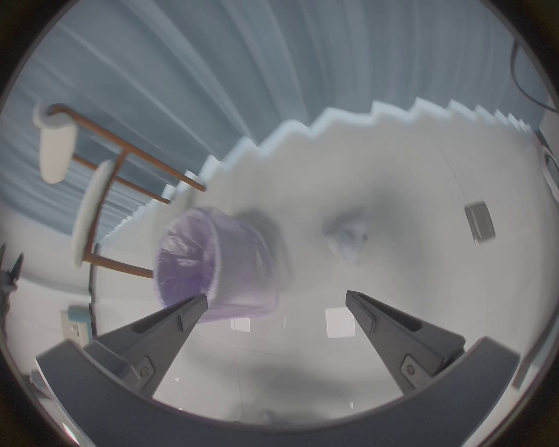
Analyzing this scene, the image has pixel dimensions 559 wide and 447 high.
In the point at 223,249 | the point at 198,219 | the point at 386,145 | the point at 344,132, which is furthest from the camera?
the point at 344,132

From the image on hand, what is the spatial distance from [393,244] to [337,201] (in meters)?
0.194

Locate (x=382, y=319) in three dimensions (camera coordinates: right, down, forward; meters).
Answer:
(0.049, 0.046, 0.055)

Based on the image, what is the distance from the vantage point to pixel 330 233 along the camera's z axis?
1.334 feet

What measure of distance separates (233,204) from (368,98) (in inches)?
24.97

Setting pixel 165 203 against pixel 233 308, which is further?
pixel 165 203

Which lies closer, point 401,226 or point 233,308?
point 233,308

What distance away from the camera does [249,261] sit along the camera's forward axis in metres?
0.284

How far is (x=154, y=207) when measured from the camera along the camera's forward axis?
0.857 m

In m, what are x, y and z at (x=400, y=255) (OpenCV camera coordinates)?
(0.312, 0.081, 0.317)

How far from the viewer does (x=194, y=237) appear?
32.4cm

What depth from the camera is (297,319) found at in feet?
1.203

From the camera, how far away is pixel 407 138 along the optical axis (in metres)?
0.378

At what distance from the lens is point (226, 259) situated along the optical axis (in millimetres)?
238

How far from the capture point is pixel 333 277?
0.369 metres

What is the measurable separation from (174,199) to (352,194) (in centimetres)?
90.8

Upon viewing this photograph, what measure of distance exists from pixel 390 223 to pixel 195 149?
32.20 inches

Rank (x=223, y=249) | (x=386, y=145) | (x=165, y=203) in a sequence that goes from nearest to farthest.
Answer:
(x=223, y=249), (x=386, y=145), (x=165, y=203)

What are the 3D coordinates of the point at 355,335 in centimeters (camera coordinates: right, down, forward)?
(19.2, 28.2, 29.8)

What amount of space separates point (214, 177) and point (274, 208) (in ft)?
1.261

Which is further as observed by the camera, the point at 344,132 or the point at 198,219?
the point at 344,132

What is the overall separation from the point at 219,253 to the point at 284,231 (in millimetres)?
258

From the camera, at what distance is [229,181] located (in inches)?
24.55
